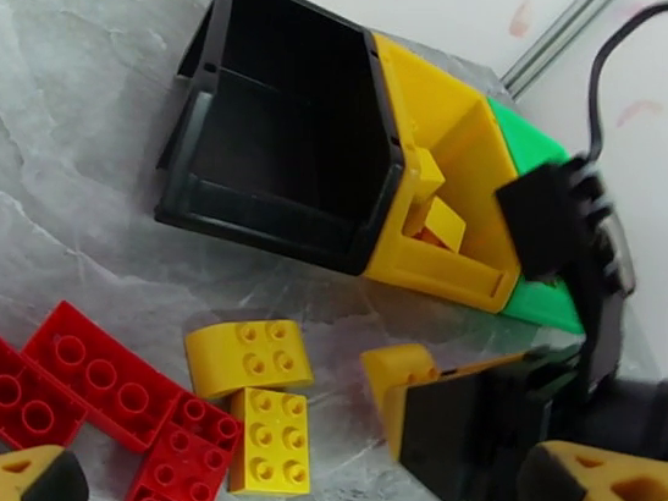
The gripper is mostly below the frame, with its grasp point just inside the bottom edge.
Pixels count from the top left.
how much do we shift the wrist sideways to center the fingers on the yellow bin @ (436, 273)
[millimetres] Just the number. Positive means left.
-79

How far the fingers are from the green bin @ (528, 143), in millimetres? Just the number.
425

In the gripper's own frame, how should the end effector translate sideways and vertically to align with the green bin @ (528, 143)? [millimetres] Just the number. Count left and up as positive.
-207, -49

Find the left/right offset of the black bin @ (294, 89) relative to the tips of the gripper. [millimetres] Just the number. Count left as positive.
8

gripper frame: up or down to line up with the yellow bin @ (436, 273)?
down

